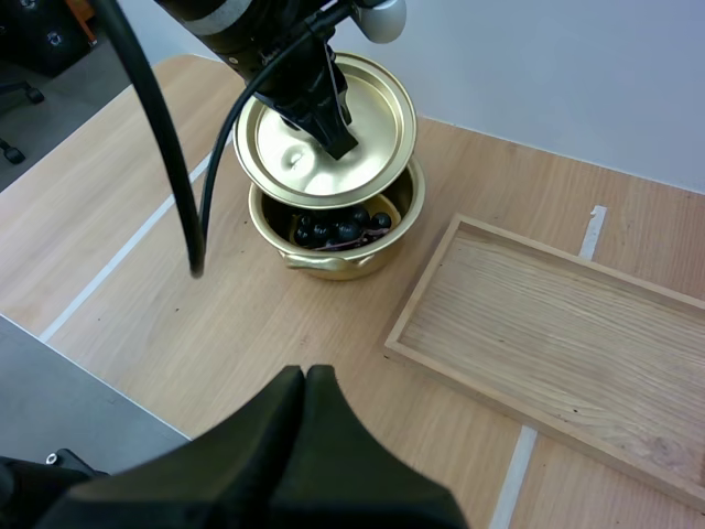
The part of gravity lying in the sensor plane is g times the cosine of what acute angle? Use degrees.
57°
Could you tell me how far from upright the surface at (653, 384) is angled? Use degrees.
90°
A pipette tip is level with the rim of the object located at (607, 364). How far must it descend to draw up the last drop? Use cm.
1.5 cm
